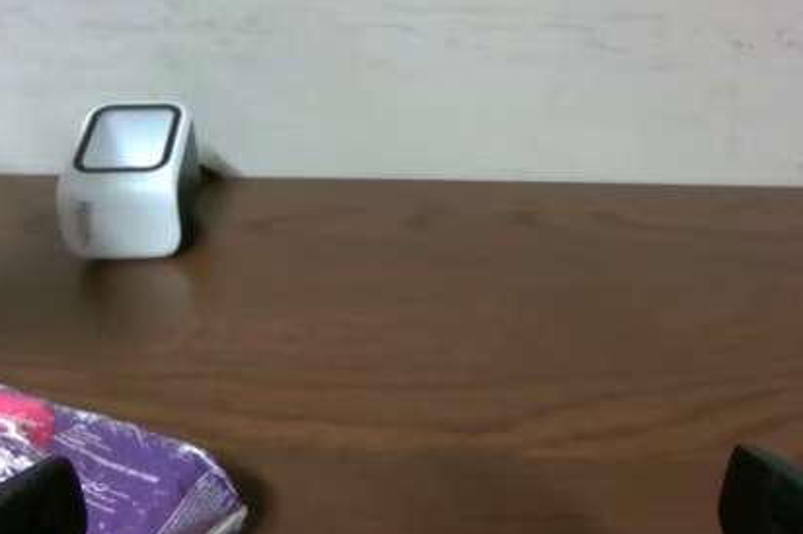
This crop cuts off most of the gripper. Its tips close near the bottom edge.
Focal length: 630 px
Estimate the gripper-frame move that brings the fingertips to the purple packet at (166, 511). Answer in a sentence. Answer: Measured from the fingertips in the gripper's own frame, the purple packet at (166, 511) lies 3.1 inches left, 3.7 inches down and 3.7 inches forward.
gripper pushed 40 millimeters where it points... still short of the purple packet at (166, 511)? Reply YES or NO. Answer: YES.
